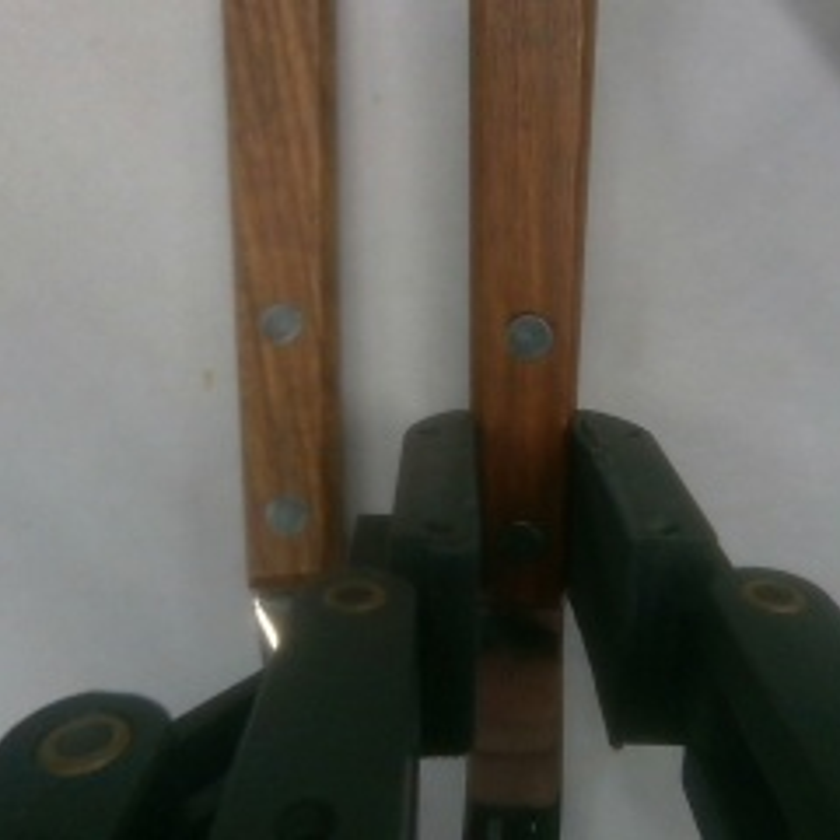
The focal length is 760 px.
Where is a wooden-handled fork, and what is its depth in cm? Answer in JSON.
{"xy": [281, 264], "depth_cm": 10.9}
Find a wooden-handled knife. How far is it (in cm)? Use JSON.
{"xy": [526, 264], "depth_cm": 8.1}
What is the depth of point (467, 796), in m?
0.09
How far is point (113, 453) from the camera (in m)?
0.12
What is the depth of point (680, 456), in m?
0.12
